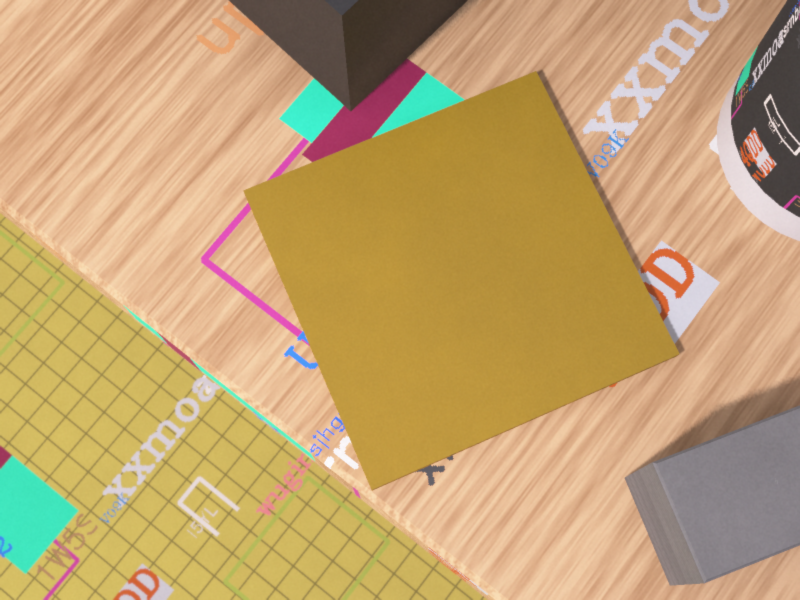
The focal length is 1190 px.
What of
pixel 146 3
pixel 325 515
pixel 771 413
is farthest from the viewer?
pixel 325 515

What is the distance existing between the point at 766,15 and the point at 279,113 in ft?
0.478

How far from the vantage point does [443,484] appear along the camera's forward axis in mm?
314

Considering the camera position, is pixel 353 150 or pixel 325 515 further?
pixel 325 515

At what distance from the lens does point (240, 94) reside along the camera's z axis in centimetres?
34.2

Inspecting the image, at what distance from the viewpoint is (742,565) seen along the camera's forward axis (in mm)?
273

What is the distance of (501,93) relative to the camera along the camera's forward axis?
33.9 cm

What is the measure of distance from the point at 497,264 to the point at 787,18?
9.8 cm

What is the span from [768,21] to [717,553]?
16.2cm

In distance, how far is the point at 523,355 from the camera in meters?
0.320

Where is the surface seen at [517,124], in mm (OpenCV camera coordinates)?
(33, -50, 336)

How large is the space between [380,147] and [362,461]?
88 mm

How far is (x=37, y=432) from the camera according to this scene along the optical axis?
930mm

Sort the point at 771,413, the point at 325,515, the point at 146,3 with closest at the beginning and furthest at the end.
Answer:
the point at 771,413, the point at 146,3, the point at 325,515

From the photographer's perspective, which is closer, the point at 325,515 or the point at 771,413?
the point at 771,413

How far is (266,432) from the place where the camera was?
93.0cm

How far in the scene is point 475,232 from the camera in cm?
32.8

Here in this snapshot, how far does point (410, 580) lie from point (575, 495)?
24.09 inches

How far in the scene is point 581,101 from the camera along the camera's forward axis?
0.342 metres

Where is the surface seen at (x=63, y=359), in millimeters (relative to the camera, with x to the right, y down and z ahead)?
(-268, 47, 944)

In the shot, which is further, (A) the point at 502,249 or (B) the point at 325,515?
(B) the point at 325,515

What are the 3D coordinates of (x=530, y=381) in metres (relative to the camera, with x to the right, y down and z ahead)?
(0.035, 0.022, 0.318)
